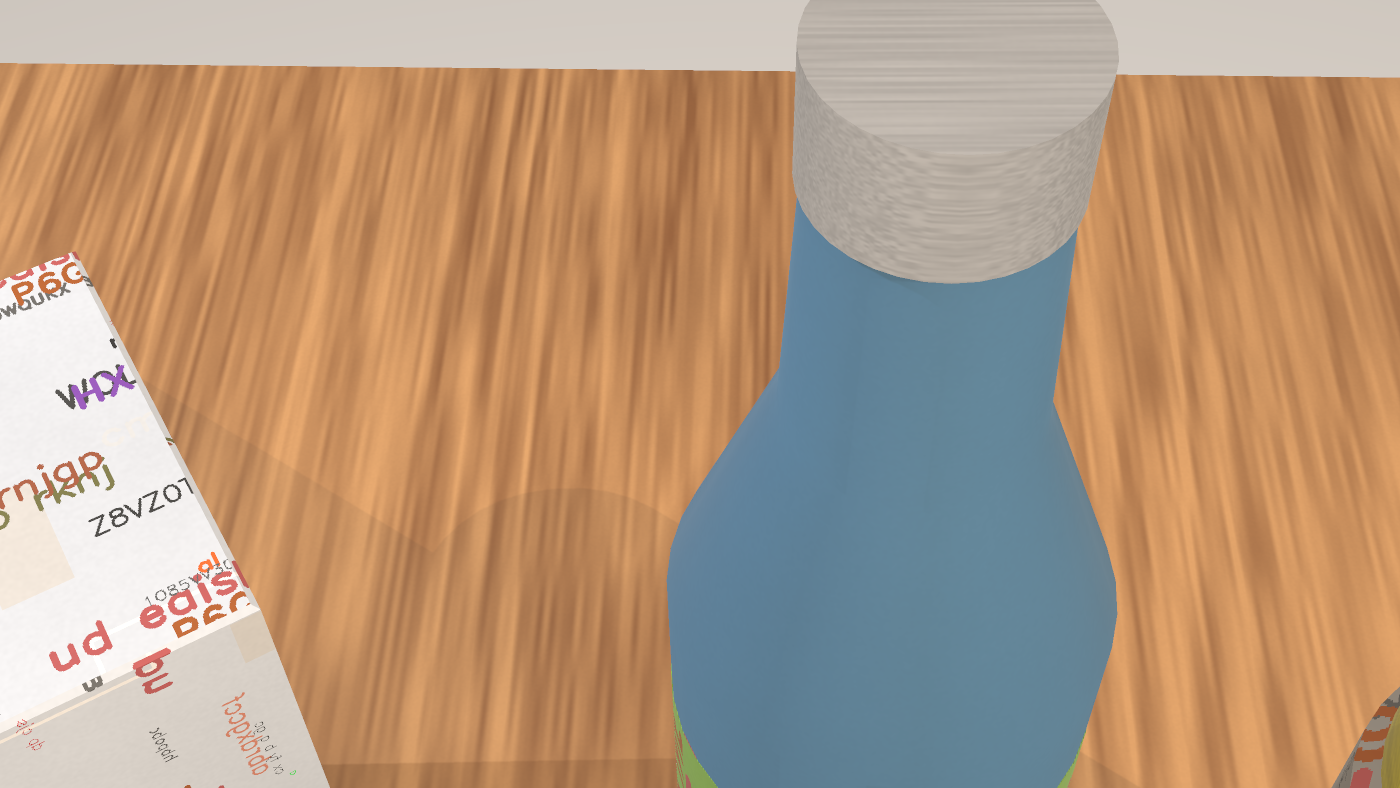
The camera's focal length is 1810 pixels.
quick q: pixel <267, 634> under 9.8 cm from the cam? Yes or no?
No.
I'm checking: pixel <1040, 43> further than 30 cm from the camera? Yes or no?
No.
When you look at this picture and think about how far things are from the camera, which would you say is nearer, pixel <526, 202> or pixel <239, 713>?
Out of pixel <526, 202> and pixel <239, 713>, closest to the camera is pixel <239, 713>.
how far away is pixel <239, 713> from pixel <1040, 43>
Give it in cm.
Measured point to point, pixel <1040, 43> and pixel <239, 713> are 13.2 cm apart.
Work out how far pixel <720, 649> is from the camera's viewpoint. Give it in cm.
The distance from the camera to pixel <720, 649> is 22.7 cm.
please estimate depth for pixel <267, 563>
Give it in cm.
Pixel <267, 563> has a depth from the camera of 41.0 cm.
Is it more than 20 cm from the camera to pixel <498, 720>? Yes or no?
Yes.
